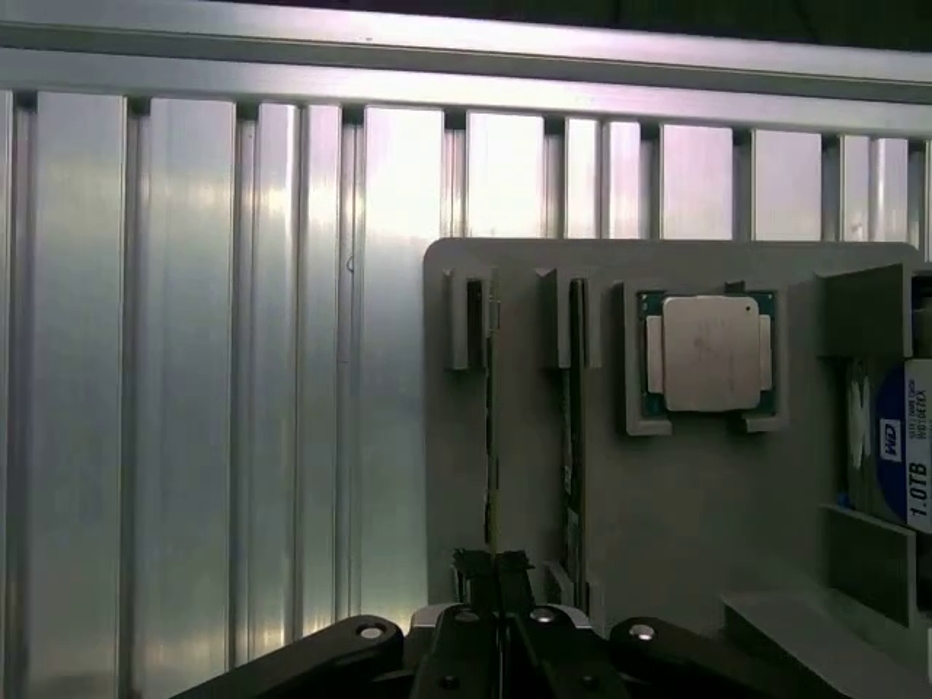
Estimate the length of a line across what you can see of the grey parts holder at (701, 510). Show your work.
Real size ≈ 16.9 cm
Edges: (427, 431), (843, 438)
Size in the image = sqrt((843 - 427)^2 + (438 - 431)^2) = 416 px
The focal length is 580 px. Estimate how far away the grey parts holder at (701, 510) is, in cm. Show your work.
Distance from the camera = focal length * real size / size in the image = 580 * 16.9 / 416 = 23.6 cm
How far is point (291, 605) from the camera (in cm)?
21.7
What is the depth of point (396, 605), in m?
0.22
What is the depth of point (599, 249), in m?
0.22
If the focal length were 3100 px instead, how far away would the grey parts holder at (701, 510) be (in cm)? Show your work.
Distance from the camera = focal length * real size / size in the image = 3100 * 16.9 / 416 = 125.9 cm
